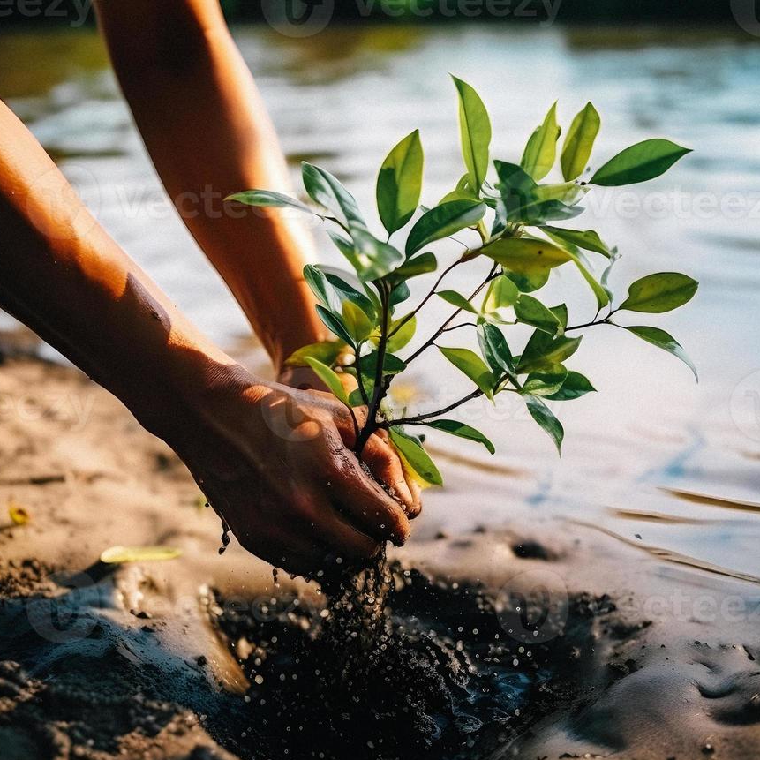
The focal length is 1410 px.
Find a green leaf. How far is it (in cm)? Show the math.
Position in the image: (473, 132)
Opposite edges: (465, 81), (478, 191)
Apparent size = sqrt((478 - 465)^2 + (191 - 81)^2) = 111 px
Physical size ≈ 6.8 cm
Depth = focal length * physical size / apparent size = 1410 * 6.8 / 111 = 86.4 cm
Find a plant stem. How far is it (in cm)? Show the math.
Position in the image: (378, 374)
Opposite edges: (360, 455), (388, 288)
Apparent size = sqrt((388 - 360)^2 + (455 - 288)^2) = 169 px
Physical size ≈ 11.4 cm
Depth = focal length * physical size / apparent size = 1410 * 11.4 / 169 = 95.1 cm
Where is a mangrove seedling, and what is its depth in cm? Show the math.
Position in the image: (497, 289)
Opposite edges: (292, 364), (688, 152)
Apparent size = sqrt((688 - 292)^2 + (364 - 152)^2) = 449 px
Physical size ≈ 28.6 cm
Depth = focal length * physical size / apparent size = 1410 * 28.6 / 449 = 89.8 cm
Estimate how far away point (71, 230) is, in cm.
94.2
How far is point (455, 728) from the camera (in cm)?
101.5
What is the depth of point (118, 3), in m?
1.11
